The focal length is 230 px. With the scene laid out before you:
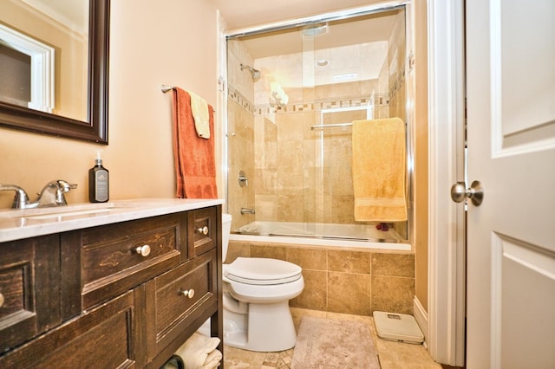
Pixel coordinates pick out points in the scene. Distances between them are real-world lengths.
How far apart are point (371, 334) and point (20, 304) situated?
1.65 meters

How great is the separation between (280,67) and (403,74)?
1.25 metres

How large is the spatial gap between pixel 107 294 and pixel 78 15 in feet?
3.43

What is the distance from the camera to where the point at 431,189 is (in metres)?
1.24

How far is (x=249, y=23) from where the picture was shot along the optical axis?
2045 millimetres

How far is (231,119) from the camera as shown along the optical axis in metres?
2.18

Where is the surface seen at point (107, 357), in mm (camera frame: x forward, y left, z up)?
(511, 373, -380)

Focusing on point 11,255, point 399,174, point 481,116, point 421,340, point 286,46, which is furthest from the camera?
point 286,46

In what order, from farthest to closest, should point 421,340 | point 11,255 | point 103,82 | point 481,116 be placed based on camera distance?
1. point 421,340
2. point 103,82
3. point 481,116
4. point 11,255

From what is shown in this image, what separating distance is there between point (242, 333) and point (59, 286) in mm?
1285

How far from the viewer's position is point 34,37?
77 cm

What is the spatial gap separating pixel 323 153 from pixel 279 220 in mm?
832

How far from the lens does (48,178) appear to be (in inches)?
30.8

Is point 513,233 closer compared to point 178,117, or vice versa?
point 513,233

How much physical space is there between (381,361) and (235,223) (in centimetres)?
145

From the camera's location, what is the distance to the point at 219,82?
6.27 ft

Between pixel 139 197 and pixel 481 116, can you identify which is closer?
pixel 481 116

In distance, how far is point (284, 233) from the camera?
2.10 m

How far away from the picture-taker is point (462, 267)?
1.12 metres

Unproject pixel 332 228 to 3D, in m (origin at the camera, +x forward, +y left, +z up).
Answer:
(2.19, -0.52, -0.41)

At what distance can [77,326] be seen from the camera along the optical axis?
454mm

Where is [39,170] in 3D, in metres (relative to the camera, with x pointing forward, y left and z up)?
(0.76, 0.78, 0.05)

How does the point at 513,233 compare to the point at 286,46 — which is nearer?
the point at 513,233
